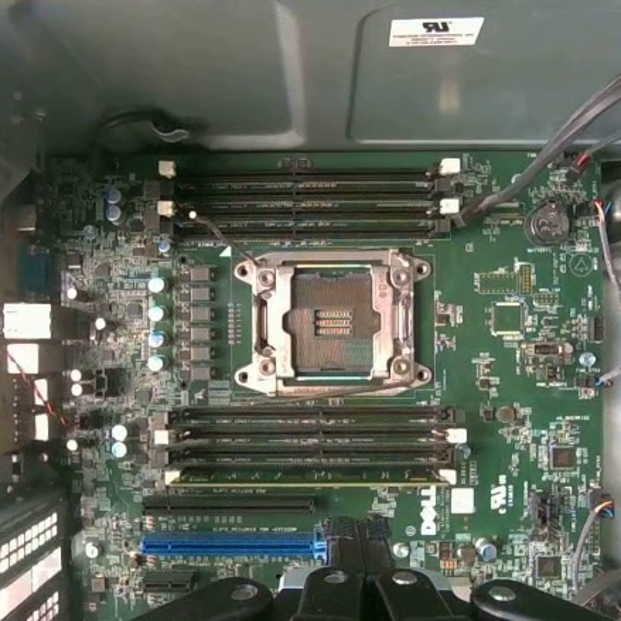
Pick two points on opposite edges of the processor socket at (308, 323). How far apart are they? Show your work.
Physical size ≈ 8.4 cm
Edges: (252, 323), (412, 323)
Size in pixels = 412 - 252 = 160 px
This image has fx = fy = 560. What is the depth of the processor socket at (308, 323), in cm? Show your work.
Depth = focal length · physical size / size in pixels = 560 · 8.4 / 160 = 29.4 cm
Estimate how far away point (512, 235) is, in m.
0.298
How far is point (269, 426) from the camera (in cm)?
29.7
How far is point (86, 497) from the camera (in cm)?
30.1
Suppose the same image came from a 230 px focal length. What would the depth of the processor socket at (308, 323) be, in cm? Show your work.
Depth = focal length · physical size / size in pixels = 230 · 8.4 / 160 = 12.1 cm
